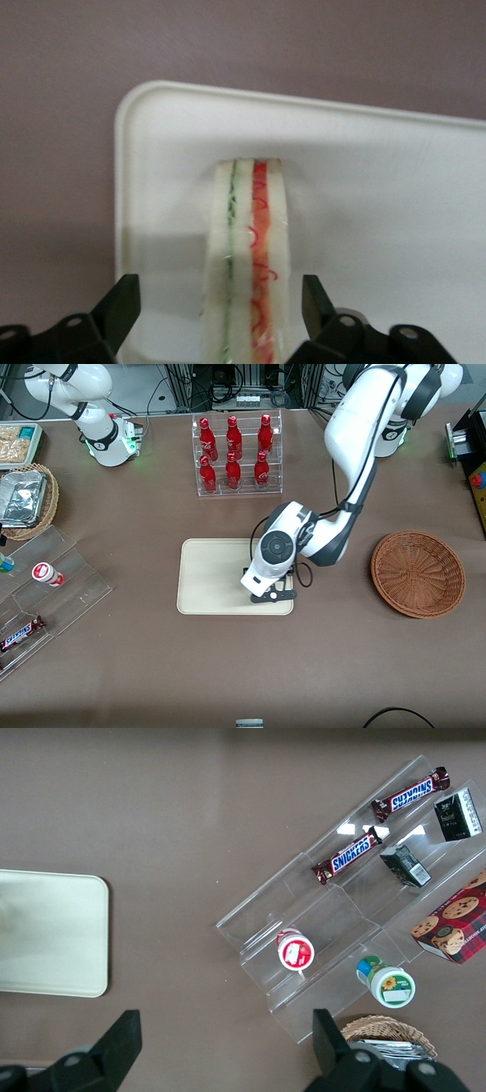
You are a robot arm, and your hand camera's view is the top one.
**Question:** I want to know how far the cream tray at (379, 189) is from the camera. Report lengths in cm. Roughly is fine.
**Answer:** Depth: 24 cm.

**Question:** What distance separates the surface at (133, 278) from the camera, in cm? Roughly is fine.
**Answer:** Close to 14 cm.

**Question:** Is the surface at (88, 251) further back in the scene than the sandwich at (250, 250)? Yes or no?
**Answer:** yes

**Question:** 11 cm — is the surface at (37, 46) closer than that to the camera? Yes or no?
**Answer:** no

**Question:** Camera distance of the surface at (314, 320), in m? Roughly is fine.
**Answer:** About 0.12 m from the camera.

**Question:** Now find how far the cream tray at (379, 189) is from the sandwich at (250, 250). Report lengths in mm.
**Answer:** Straight line: 122 mm.

